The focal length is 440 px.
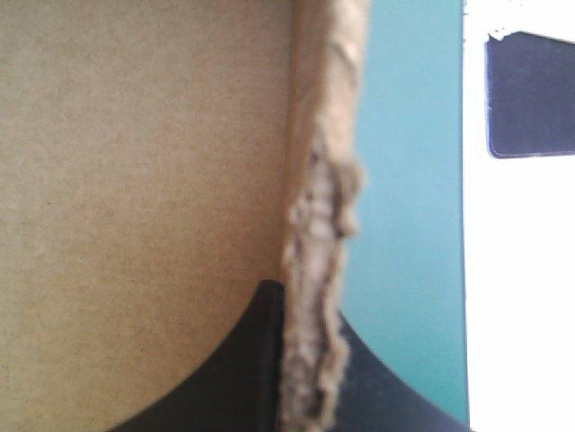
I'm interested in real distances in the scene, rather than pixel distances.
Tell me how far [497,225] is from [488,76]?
82 millimetres

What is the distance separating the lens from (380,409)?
0.212ft

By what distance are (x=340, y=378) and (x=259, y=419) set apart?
0.060 ft

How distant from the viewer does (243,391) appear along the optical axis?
69mm

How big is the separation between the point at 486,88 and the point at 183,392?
0.764 feet

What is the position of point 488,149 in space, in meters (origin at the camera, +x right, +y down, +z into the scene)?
(0.110, -0.025, 0.244)

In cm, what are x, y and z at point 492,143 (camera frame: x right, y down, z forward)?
(11.3, -2.8, 24.4)

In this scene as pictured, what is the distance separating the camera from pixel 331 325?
0.09 meters

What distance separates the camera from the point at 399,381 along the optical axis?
2.91 inches

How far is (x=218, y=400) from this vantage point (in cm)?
6.6

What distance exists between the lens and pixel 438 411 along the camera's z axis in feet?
0.21

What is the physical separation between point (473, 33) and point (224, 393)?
239 millimetres

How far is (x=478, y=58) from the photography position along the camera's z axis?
0.800ft

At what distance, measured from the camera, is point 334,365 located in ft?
0.26

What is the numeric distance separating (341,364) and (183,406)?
28 mm

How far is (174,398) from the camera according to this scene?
2.63 inches

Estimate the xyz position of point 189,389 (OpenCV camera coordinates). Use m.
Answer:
(-0.015, 0.030, 0.070)

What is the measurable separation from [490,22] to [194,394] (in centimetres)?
25.1
